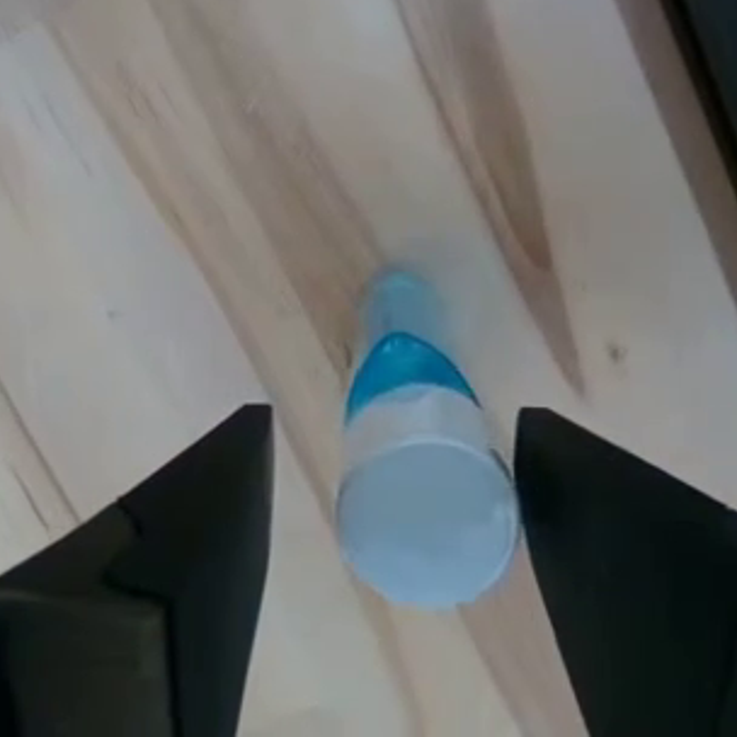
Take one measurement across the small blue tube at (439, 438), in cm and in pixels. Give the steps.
True span ≈ 2.0 cm
Endpoints: (343, 438), (493, 438)
Span in pixels = 493 - 343 = 150 px
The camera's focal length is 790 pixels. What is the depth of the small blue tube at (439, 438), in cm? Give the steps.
Depth = focal length * true span / span in pixels = 790 * 2.0 / 150 = 10.5 cm
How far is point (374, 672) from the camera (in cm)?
20.7
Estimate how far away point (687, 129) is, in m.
0.168
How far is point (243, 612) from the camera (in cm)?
8.6
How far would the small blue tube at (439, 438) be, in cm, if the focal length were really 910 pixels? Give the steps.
Depth = focal length * true span / span in pixels = 910 * 2.0 / 150 = 12.1 cm
